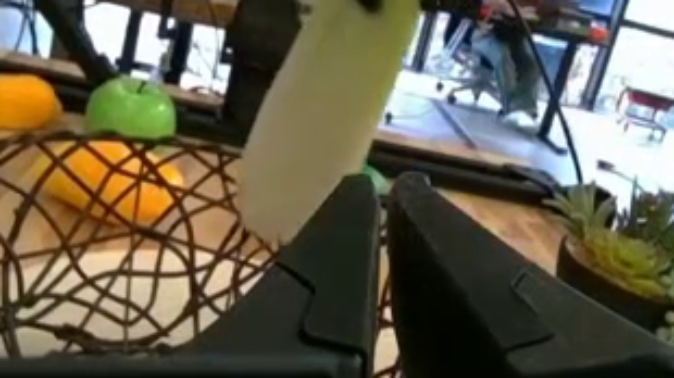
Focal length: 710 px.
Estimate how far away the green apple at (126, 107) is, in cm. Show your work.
Real span ≈ 7.5 cm
Opposite edges: (88, 107), (172, 107)
Span in the image = 172 - 88 = 84 px
Distance from the camera = focal length * real span / span in the image = 710 * 7.5 / 84 = 63.4 cm
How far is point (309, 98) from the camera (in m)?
0.222
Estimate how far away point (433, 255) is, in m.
0.079
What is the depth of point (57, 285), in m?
0.426
